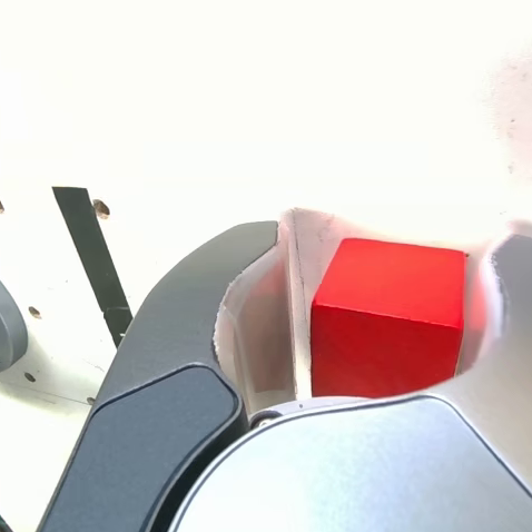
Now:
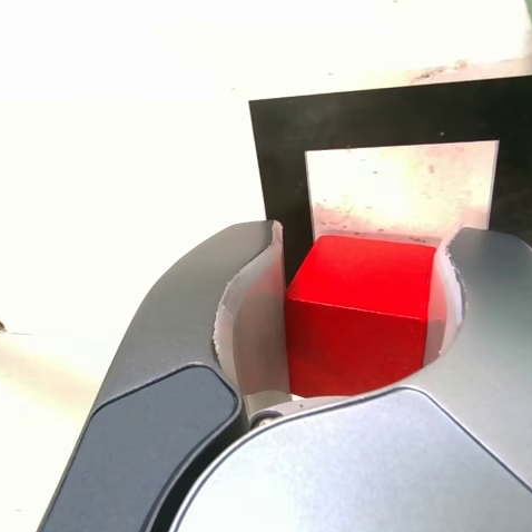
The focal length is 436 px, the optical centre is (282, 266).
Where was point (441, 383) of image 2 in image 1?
on the gripper
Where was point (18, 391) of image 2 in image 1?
hidden
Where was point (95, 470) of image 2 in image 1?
on the gripper
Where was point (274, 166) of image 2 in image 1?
out of view
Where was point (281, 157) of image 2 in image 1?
out of view
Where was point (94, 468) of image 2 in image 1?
on the gripper
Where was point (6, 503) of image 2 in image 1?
out of view
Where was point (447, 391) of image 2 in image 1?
on the gripper
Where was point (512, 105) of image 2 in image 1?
out of view
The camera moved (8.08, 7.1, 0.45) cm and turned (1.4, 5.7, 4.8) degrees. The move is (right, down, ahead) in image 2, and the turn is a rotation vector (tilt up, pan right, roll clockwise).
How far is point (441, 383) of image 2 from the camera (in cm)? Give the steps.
Match in image 1: it moves with the camera, so can't triangulate
Estimated depth: about 6.3 cm
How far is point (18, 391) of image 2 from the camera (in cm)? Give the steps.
Match in image 1: hidden, so can't triangulate
Estimated depth: about 26.9 cm
